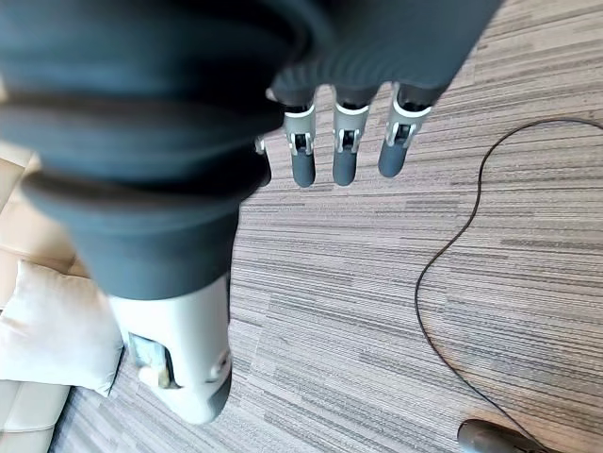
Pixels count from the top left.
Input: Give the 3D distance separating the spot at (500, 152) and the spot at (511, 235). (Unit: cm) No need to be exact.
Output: 18 cm.
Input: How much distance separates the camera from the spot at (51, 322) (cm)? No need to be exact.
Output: 101 cm.
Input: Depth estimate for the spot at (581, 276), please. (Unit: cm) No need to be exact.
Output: 50 cm.
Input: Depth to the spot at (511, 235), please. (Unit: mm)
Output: 571 mm.
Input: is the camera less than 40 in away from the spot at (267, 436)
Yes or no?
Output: Yes.
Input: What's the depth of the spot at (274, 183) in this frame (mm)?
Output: 979 mm.
